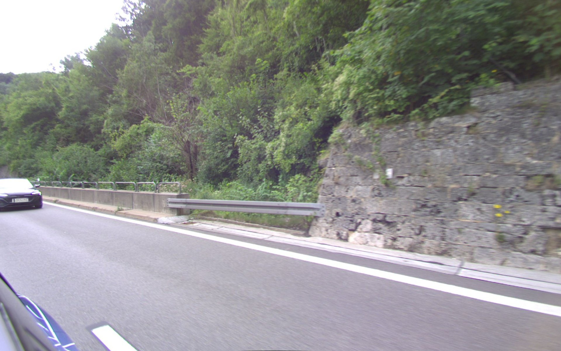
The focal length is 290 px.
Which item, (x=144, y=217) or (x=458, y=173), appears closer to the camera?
(x=458, y=173)

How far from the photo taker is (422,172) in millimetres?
5707

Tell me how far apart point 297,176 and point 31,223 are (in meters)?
9.75

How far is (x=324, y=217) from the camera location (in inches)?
265

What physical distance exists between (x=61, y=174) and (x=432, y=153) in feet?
127

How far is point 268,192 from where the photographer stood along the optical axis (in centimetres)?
1041

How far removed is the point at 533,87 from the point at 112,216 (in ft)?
44.1

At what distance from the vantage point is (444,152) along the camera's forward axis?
18.1 ft

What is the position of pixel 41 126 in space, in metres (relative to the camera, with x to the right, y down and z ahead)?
(-38.34, -7.64, 47.64)

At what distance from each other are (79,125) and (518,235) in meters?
50.7

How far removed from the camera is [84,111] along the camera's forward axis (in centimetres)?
4154

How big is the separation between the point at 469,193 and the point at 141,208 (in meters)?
11.2

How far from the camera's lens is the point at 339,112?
956 centimetres

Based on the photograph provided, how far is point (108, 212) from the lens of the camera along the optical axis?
12462 millimetres

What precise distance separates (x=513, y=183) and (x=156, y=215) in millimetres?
10213

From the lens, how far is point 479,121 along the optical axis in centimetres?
529

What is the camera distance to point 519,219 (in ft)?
14.9

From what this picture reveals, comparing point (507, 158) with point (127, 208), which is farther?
point (127, 208)

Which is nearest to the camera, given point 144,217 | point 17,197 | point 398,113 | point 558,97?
point 558,97

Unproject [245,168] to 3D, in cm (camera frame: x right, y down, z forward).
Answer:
(-151, -27, 1442)

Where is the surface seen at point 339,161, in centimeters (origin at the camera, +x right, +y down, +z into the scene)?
(151, -31, 703)

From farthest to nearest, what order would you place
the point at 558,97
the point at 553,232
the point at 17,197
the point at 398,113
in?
the point at 17,197 → the point at 398,113 → the point at 558,97 → the point at 553,232

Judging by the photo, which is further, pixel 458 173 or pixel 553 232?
pixel 458 173
